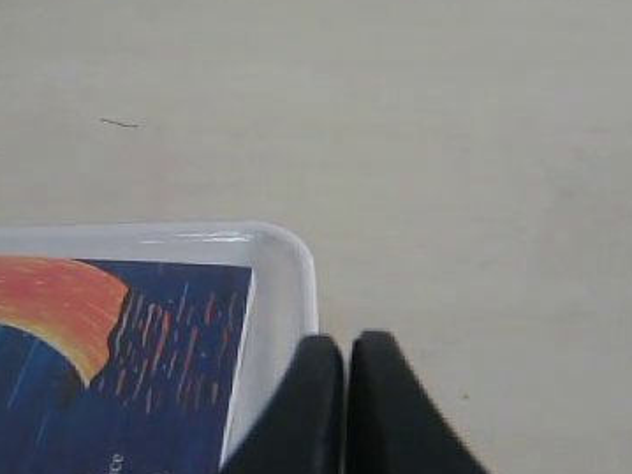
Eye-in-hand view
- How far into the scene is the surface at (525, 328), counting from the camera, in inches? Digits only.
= 14.2
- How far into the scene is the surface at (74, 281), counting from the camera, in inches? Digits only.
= 14.3
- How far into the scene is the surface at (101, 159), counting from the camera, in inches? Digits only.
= 17.6
